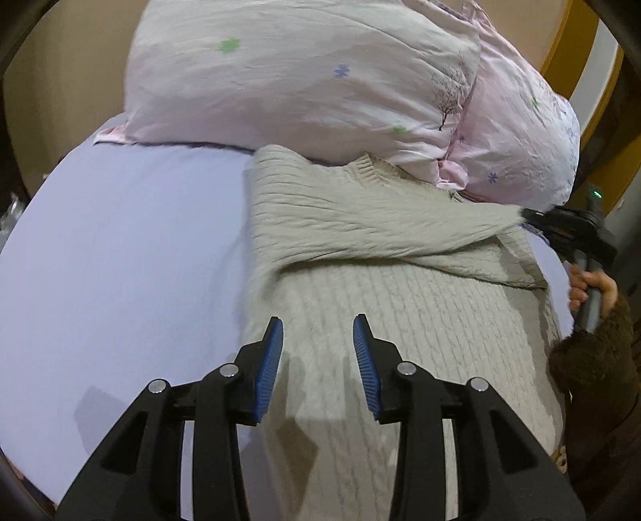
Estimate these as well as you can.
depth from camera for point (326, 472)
Looks like 12.3 cm.
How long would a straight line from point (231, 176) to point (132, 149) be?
Close to 18.9 cm.
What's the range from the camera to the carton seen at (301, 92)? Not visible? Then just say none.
none
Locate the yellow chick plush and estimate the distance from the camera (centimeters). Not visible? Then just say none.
none
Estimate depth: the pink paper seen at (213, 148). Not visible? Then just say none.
none
